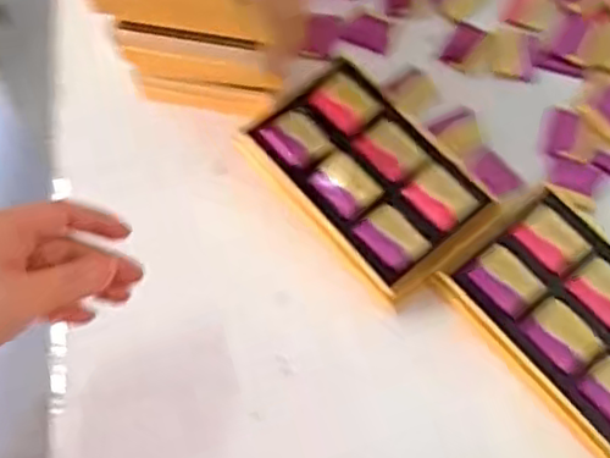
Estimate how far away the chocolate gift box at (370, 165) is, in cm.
57.7
